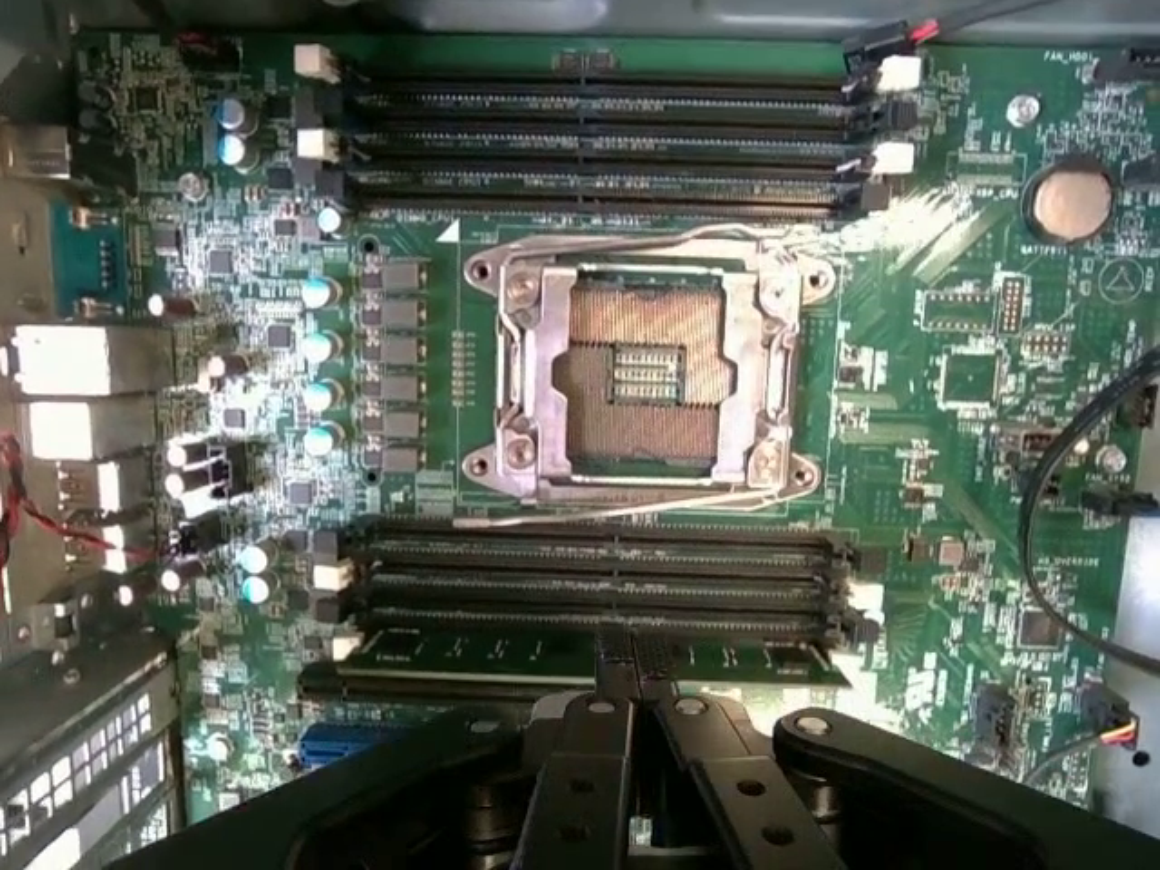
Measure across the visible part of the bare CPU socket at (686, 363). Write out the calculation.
True size: about 8.2 cm
Edges: (497, 363), (794, 363)
Size in pixels = 794 - 497 = 297 px
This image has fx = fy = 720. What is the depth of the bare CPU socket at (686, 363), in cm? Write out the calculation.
Depth = focal length * true size / size in pixels = 720 * 8.2 / 297 = 19.9 cm
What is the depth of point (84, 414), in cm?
18.2
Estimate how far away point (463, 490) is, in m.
0.210
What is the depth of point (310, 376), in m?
0.207
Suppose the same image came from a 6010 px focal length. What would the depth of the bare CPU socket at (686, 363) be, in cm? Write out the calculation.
Depth = focal length * true size / size in pixels = 6010 * 8.2 / 297 = 165.9 cm
